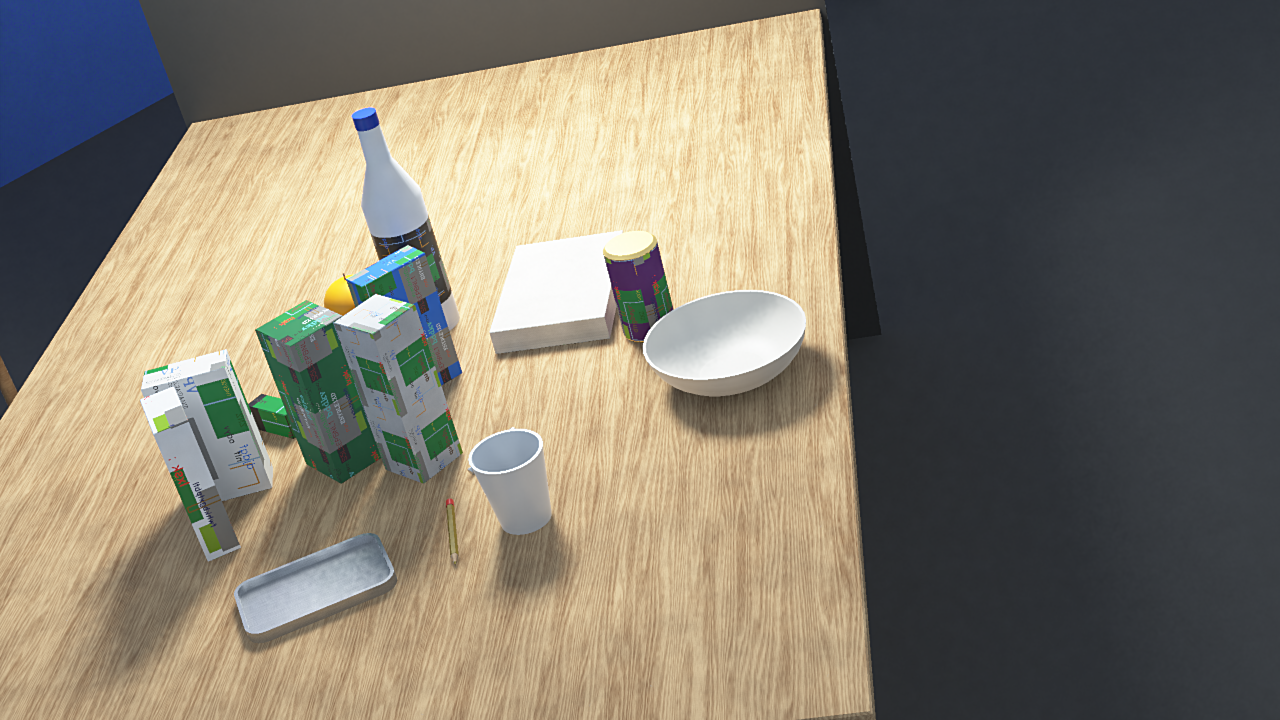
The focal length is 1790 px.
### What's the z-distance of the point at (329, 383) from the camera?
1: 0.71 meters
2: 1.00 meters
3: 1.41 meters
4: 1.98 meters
4

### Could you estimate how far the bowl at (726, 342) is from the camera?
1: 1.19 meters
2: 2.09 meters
2

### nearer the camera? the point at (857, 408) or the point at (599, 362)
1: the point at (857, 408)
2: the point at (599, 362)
2

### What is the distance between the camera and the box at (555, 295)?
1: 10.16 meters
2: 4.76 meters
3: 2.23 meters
3

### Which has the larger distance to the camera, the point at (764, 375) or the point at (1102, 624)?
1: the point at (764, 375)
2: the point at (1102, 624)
2

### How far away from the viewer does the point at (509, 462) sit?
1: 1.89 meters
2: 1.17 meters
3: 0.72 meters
1

